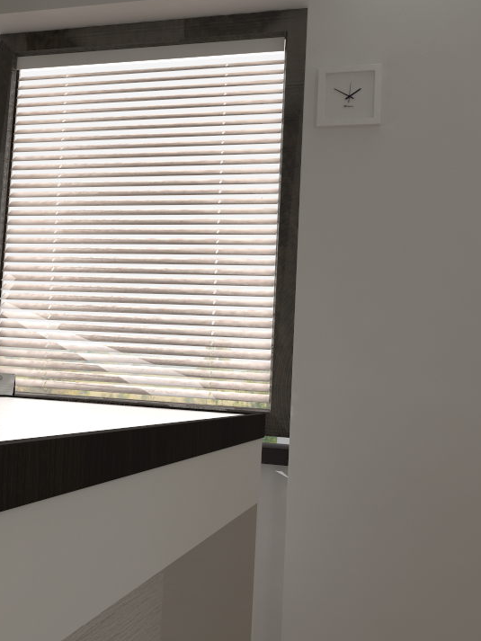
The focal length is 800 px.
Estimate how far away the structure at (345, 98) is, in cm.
233.8
